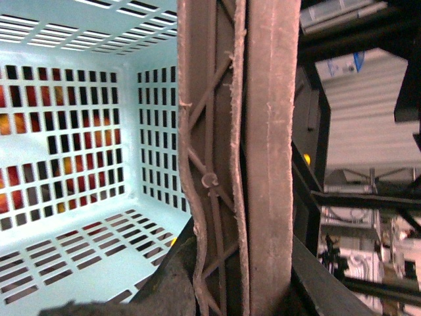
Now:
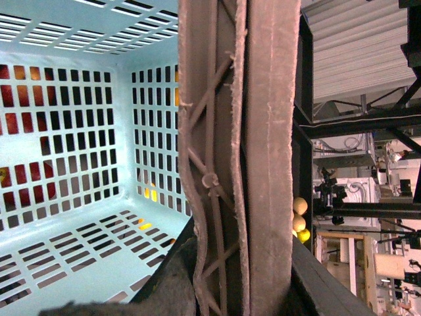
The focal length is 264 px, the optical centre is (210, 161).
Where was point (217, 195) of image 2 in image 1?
moved
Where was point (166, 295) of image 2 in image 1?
on the gripper
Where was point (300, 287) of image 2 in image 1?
on the gripper
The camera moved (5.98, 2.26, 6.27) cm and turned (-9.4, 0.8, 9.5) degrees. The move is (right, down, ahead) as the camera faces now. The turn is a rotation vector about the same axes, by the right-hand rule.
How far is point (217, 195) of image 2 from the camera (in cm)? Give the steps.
In image 1: it moved, so can't triangulate
Estimated depth ≈ 7.6 cm
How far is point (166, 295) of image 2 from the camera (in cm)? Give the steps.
In image 1: it moves with the camera, so can't triangulate
Estimated depth ≈ 6.3 cm
